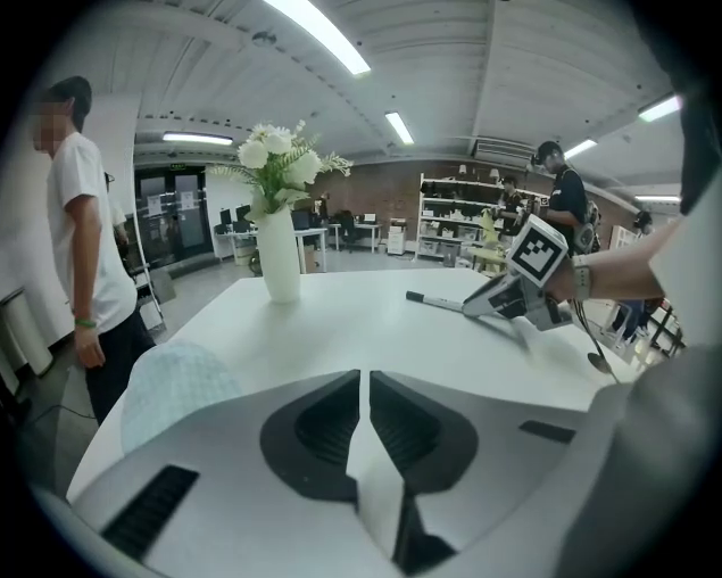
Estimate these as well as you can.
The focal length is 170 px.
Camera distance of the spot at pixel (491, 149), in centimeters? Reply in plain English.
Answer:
Looking through the camera, the spot at pixel (491, 149) is about 240.7cm away.
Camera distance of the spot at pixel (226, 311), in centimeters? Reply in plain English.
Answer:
Looking through the camera, the spot at pixel (226, 311) is about 30.4cm away.
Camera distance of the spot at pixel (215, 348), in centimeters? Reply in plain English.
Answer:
Looking through the camera, the spot at pixel (215, 348) is about 20.6cm away.
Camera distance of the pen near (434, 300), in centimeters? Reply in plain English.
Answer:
Looking through the camera, the pen near (434, 300) is about 32.8cm away.
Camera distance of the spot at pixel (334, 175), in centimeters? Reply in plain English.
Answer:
Looking through the camera, the spot at pixel (334, 175) is about 447.4cm away.
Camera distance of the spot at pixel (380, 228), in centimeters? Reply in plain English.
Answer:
Looking through the camera, the spot at pixel (380, 228) is about 444.3cm away.
